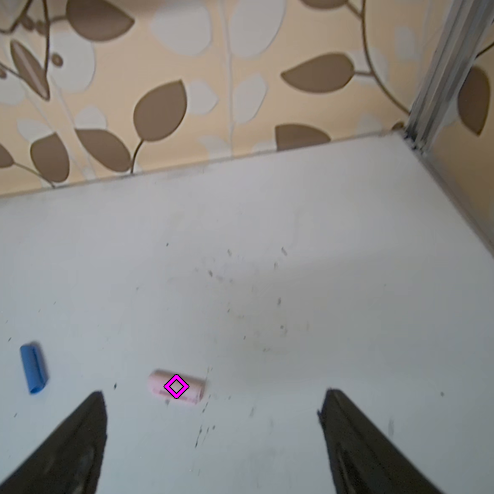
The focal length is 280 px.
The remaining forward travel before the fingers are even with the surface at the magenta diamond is 0.13 metres.
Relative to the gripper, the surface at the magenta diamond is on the left.
